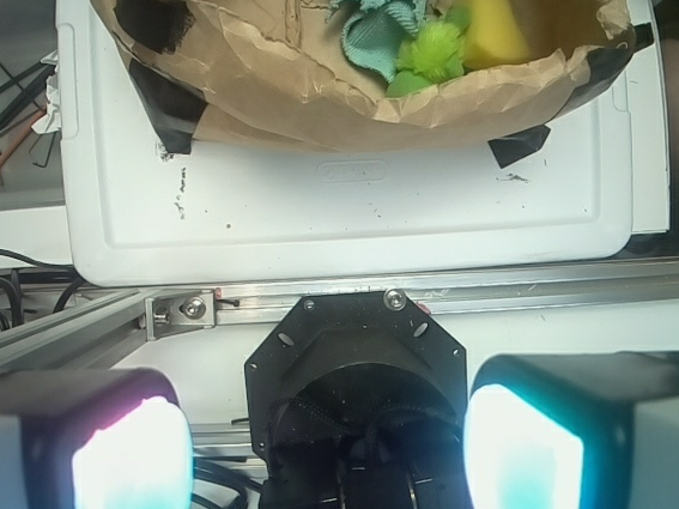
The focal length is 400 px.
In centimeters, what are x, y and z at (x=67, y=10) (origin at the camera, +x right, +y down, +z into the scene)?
(-21.1, -19.2, 27.5)

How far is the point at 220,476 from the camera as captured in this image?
0.273 meters

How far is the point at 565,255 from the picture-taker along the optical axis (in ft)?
0.983

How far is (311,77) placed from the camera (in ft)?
0.486

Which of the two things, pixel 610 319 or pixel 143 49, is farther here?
pixel 610 319

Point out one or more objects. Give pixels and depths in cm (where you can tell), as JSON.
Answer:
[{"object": "paper bag tray", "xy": [307, 95]}, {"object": "blue cloth", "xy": [381, 10]}, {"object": "aluminium rail", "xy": [426, 296], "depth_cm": 29.0}]

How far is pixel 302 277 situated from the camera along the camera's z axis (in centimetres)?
28.6

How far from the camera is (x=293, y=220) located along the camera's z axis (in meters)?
0.287

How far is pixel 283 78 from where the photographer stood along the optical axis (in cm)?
14.9

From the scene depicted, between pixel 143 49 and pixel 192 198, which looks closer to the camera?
pixel 143 49

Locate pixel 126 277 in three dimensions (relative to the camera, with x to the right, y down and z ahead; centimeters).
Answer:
(-15.5, 1.7, 27.6)

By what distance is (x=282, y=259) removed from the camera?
0.285 metres

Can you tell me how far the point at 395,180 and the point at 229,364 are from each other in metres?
0.181

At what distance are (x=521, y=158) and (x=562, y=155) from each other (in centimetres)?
3.7

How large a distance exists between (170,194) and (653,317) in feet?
1.247

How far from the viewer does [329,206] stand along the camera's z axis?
0.289 metres

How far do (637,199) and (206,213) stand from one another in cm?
33.0
